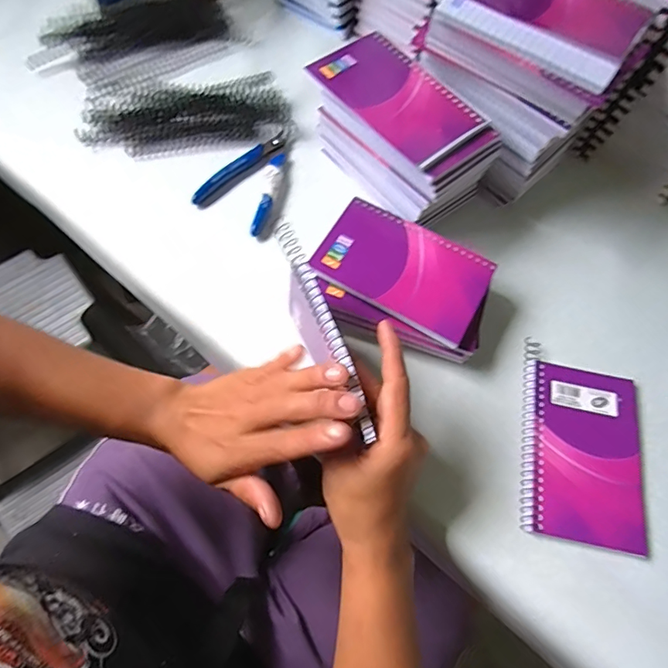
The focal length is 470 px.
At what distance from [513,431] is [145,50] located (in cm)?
52.3

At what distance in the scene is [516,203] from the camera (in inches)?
17.51

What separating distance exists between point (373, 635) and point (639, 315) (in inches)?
13.14

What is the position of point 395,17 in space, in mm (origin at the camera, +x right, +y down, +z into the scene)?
(64, -330, 490)

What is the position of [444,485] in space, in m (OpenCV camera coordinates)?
(0.081, 0.110, 0.343)

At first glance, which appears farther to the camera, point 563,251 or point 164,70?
point 164,70

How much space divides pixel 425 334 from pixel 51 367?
25.6 centimetres

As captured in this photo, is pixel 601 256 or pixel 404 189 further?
pixel 601 256

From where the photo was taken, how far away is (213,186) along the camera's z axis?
43.3 cm

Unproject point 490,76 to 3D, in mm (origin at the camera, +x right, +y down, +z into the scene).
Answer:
(120, -197, 360)

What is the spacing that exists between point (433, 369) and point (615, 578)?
7.28 inches

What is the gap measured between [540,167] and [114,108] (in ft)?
1.328

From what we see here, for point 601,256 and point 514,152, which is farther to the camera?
point 601,256

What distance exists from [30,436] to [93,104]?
0.976m

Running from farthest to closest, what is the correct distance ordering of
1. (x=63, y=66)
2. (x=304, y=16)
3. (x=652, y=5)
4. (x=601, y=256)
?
1. (x=304, y=16)
2. (x=63, y=66)
3. (x=601, y=256)
4. (x=652, y=5)

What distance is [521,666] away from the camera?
88.4 cm

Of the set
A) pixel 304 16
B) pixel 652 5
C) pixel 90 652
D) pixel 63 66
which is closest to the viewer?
pixel 90 652

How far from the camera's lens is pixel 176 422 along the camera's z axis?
1.057 feet

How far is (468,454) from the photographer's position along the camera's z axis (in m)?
0.350

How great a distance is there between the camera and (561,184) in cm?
46.1

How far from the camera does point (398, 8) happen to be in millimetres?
483

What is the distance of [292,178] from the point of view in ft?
1.467

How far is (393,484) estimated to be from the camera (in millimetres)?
276
